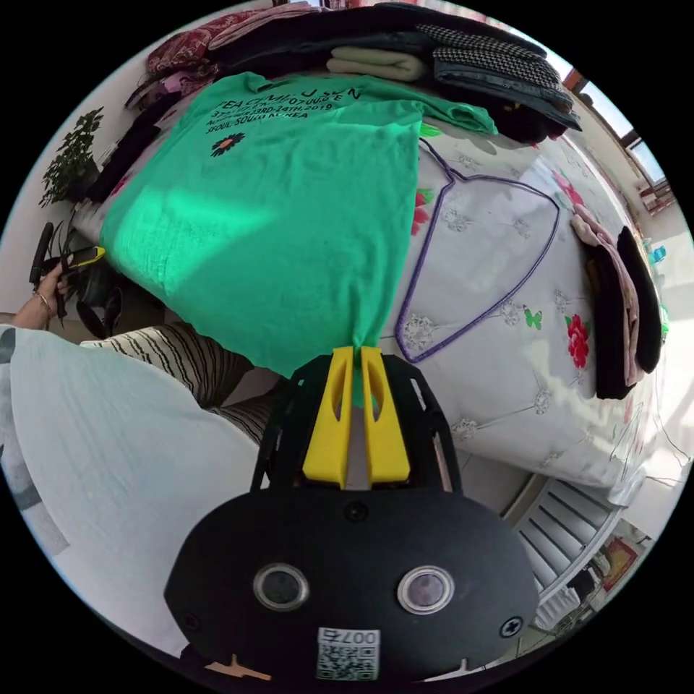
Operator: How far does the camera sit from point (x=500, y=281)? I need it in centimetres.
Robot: about 17.0 centimetres
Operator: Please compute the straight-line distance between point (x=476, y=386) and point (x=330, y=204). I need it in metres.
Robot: about 0.221 metres
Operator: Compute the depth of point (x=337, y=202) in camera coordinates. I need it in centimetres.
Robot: about 16.1 centimetres
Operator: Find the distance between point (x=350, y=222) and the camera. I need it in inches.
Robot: about 6.3 inches
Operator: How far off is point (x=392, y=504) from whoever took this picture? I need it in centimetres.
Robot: about 4.5 centimetres
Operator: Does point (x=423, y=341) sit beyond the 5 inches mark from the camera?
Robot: yes
